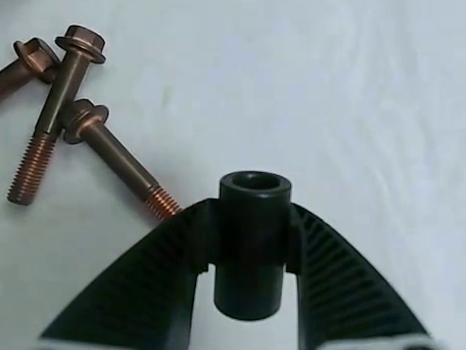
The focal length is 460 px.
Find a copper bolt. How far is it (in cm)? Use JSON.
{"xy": [84, 119], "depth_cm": 18.0}
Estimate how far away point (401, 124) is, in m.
0.194
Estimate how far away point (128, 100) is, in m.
0.197
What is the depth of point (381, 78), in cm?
19.9
